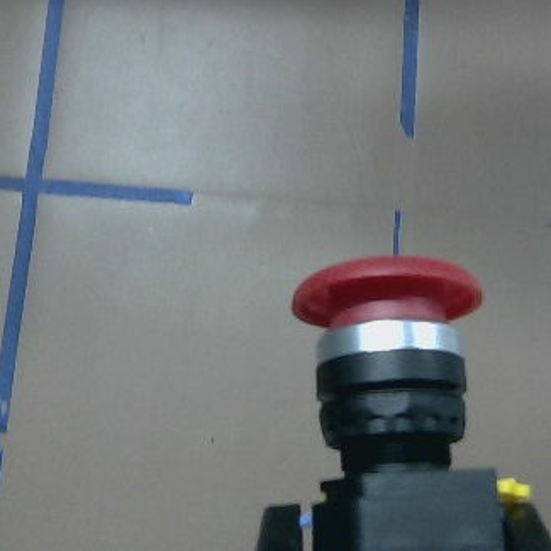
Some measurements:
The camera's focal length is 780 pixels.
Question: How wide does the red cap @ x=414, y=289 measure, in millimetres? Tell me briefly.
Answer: 13 millimetres

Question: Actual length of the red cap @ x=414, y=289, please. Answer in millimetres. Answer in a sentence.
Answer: It's about 41 millimetres long.

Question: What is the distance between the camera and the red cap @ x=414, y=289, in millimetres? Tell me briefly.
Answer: 168 millimetres, roughly.

